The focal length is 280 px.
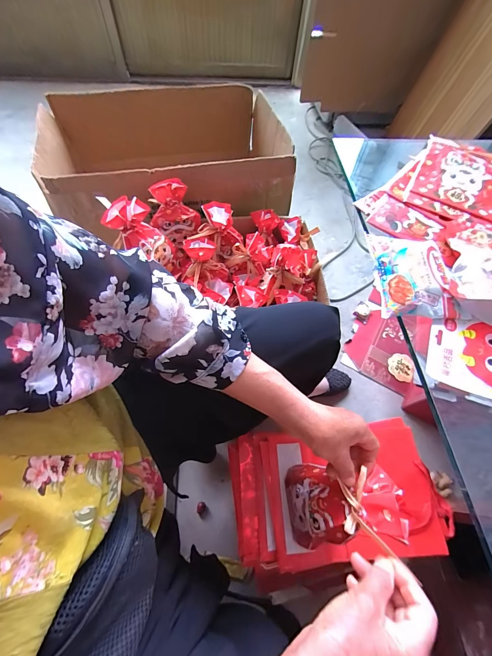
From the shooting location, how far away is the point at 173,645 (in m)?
0.268

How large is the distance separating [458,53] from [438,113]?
0.619 feet

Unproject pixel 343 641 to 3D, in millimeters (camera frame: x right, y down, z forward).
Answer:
(75, 240, 215)

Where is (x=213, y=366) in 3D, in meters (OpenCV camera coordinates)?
(-0.033, 0.038, 0.279)

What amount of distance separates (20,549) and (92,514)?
0.210ft

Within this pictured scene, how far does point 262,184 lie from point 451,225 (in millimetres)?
414

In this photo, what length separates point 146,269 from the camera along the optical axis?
26.5 centimetres

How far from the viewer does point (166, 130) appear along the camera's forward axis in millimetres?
851

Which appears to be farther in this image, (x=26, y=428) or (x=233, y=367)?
(x=233, y=367)

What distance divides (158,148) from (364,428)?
38.78 inches

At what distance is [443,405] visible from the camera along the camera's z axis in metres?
0.627

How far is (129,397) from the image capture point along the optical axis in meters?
0.387

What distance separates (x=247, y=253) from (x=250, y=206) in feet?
0.629

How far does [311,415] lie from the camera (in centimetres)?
29.4

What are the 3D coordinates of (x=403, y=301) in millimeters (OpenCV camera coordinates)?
(190, -32, 338)

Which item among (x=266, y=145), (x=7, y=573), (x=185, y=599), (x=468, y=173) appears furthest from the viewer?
(x=266, y=145)

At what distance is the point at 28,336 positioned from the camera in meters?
0.170

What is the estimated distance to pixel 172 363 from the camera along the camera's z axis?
10.65 inches

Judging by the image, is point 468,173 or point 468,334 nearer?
point 468,334

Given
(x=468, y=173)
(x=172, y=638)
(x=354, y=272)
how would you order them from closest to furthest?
(x=172, y=638) < (x=468, y=173) < (x=354, y=272)

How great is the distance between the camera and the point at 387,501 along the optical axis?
1.013ft

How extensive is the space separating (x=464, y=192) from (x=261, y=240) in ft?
1.175

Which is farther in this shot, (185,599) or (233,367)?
(185,599)
